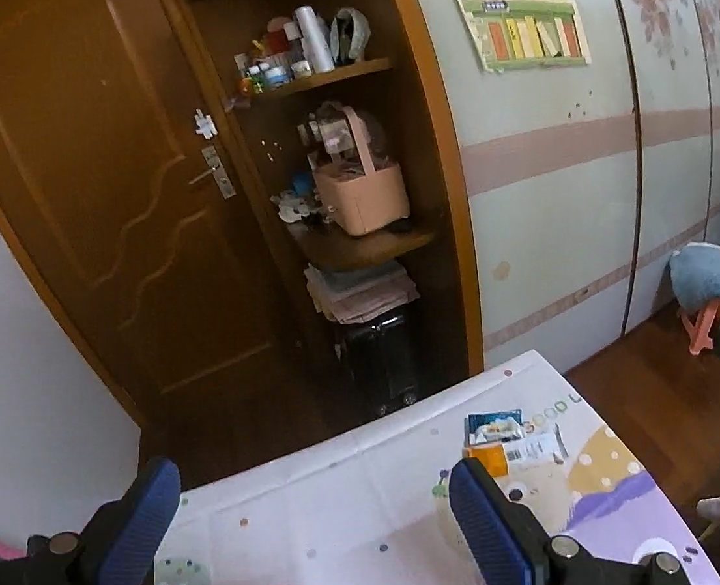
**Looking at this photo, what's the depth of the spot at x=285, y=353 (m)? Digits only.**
1.612

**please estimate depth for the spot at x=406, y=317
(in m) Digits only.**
1.226

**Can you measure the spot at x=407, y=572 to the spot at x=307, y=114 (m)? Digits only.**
1.264

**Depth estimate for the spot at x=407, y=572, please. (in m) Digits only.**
0.362

